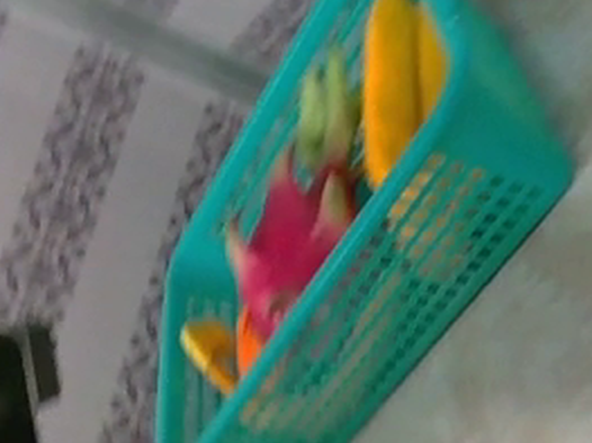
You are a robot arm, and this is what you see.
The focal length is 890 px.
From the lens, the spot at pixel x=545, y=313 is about 45.2 cm away.
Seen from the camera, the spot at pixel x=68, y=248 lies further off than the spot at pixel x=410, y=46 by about 21.9 cm.
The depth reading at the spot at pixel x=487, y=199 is 45.9 cm.
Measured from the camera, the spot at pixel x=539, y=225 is 48.6 cm away.
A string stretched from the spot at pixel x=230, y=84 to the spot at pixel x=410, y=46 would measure 32.5 cm.
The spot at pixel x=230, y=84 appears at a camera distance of 87.2 cm.
